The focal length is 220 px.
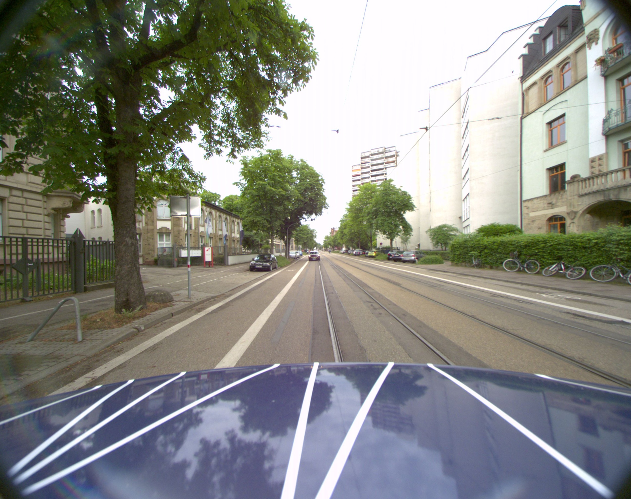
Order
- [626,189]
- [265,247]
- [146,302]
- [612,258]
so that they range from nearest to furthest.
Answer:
[146,302], [612,258], [626,189], [265,247]

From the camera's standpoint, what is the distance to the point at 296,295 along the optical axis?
833cm

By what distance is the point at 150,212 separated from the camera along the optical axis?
6.06 m

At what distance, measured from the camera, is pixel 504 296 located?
25.9 feet

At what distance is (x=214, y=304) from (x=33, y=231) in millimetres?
12082

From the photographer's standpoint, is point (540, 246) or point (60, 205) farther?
point (60, 205)

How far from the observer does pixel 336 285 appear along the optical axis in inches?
405

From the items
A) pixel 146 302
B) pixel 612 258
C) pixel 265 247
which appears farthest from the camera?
pixel 265 247

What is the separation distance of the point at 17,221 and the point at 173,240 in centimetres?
1254

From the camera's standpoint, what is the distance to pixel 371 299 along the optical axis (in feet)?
24.6

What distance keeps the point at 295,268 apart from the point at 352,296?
13.2 meters

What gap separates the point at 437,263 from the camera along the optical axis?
22118 mm

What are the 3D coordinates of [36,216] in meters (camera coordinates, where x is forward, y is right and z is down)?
(11.49, -14.51, -1.81)

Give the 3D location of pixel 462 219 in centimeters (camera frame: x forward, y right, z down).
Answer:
(3158, 2073, -459)

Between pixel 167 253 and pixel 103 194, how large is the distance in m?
19.6

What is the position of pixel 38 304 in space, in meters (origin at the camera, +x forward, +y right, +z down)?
(6.96, -8.73, 1.64)

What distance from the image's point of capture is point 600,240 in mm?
8950

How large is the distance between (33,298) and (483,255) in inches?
890

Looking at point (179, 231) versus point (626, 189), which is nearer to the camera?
point (626, 189)

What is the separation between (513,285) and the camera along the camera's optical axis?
32.2 feet

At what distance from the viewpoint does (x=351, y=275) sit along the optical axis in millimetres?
14100

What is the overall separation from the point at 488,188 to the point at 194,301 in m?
29.9

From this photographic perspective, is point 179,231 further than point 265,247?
No
